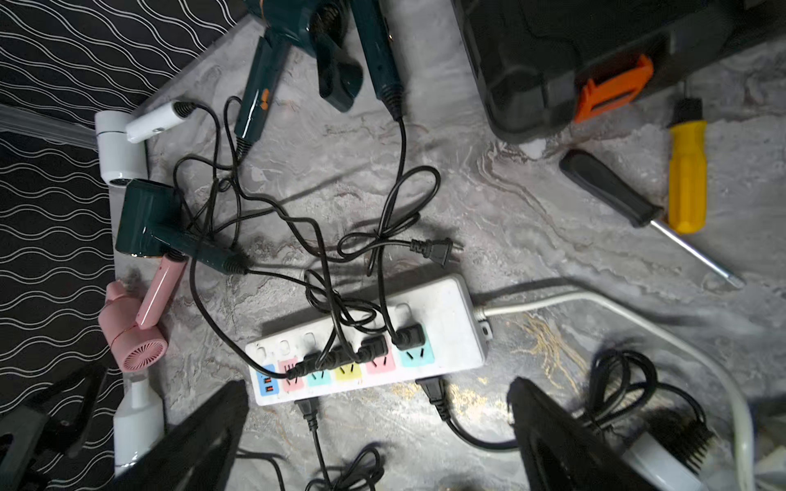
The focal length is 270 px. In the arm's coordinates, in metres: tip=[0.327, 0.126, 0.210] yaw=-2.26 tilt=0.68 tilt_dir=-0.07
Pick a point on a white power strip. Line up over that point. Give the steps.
White power strip: at (435, 305)
Where the gripper would land: (462, 315)
Gap right in the picture ≈ -0.025 m
Gap up in the picture ≈ 0.007 m
Picture right, in the arm's axes = (cos(yaw), sin(yaw)) = (cos(-2.26), sin(-2.26)) = (-0.636, -0.772)
Picture up, in the arm's axes = (-sin(yaw), cos(yaw)) = (0.772, -0.636)
Move = gap right × picture right + gap up × picture up = -0.025 × (-0.636, -0.772) + 0.007 × (0.772, -0.636) = (0.021, 0.015) m
New position = tip + move = (0.327, 0.126) + (0.021, 0.015) = (0.348, 0.141) m
Length of the move = √(0.021² + 0.015²) = 0.026 m
Lined up before moving (within 0.02 m)? 0.026 ≥ 0.02, so no
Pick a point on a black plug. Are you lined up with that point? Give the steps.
Black plug: at (432, 384)
Where the gripper would land: (462, 315)
Gap right in the picture ≈ -0.031 m
Gap up in the picture ≈ -0.067 m
Picture right, in the arm's axes = (cos(yaw), sin(yaw)) = (cos(-2.26), sin(-2.26)) = (-0.636, -0.772)
Picture up, in the arm's axes = (-sin(yaw), cos(yaw)) = (0.772, -0.636)
Move = gap right × picture right + gap up × picture up = -0.031 × (-0.636, -0.772) + (-0.067) × (0.772, -0.636) = (-0.032, 0.067) m
New position = tip + move = (0.327, 0.126) + (-0.032, 0.067) = (0.295, 0.193) m
Length of the move = √((-0.032)² + 0.067²) = 0.074 m
Lined up (within 0.02 m)? 0.074 ≥ 0.02, so no
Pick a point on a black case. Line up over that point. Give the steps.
Black case: at (538, 45)
Where the gripper would land: (462, 315)
Gap right in the picture ≈ 0.061 m
Gap up in the picture ≈ 0.180 m
Picture right, in the arm's axes = (cos(yaw), sin(yaw)) = (cos(-2.26), sin(-2.26)) = (-0.636, -0.772)
Picture up, in the arm's axes = (-sin(yaw), cos(yaw)) = (0.772, -0.636)
Move = gap right × picture right + gap up × picture up = 0.061 × (-0.636, -0.772) + 0.180 × (0.772, -0.636) = (0.100, -0.162) m
New position = tip + move = (0.327, 0.126) + (0.100, -0.162) = (0.427, -0.036) m
Length of the move = √(0.100² + (-0.162)²) = 0.190 m
Lined up before moving (within 0.02 m)? 0.190 ≥ 0.02, so no
